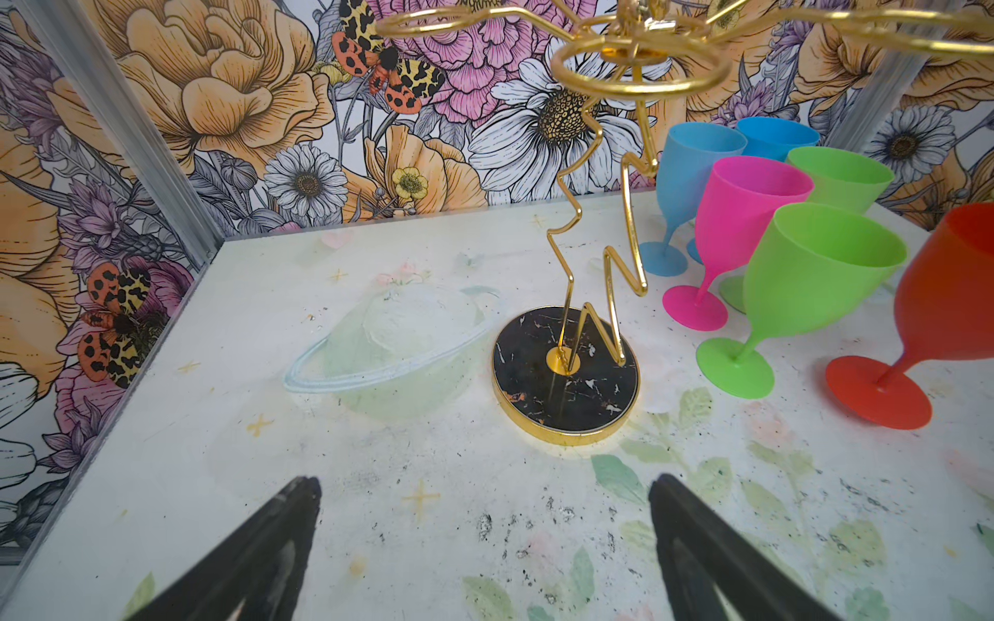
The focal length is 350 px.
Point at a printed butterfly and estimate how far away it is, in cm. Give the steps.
Pixel: (112, 352)
Edge pixels: (113, 382), (130, 269)
Apparent size = √((130 − 113)² + (382 − 269)²) = 114 px
Real size ≈ 13.9 cm
Distance = focal length × real size ÷ apparent size = 350 × 13.9 ÷ 114 = 42.7 cm
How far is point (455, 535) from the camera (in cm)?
28.4
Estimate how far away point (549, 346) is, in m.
0.386
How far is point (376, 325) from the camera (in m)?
0.444
